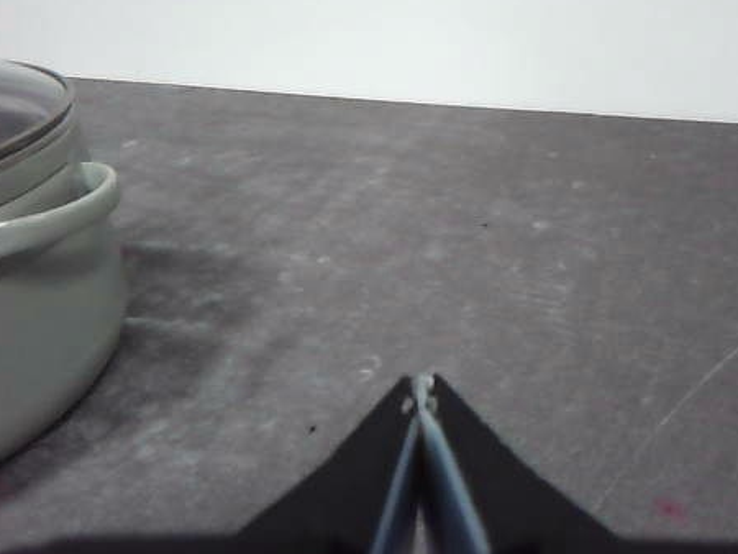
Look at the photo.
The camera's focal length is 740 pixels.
**What's the distance from my viewpoint to pixel column 279, row 189?**
Roughly 0.606 m from the viewpoint.

**For the log: distance between pixel column 145, row 526 and pixel column 514, row 441?**
It's about 0.160 m.

**What depth does the camera see pixel column 145, row 526 at?**
About 0.313 m from the camera.

